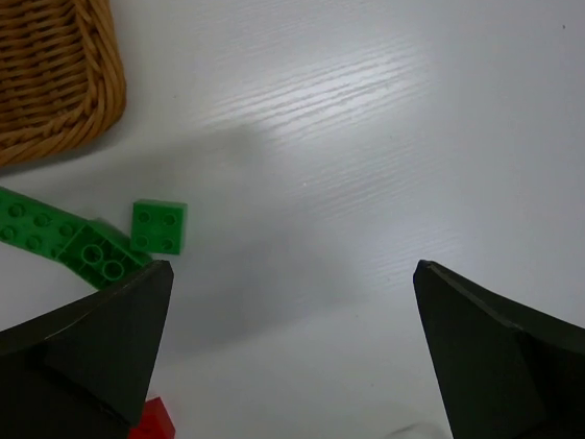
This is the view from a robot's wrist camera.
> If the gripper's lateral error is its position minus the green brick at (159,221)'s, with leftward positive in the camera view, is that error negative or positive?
negative
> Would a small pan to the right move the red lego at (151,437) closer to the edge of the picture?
yes
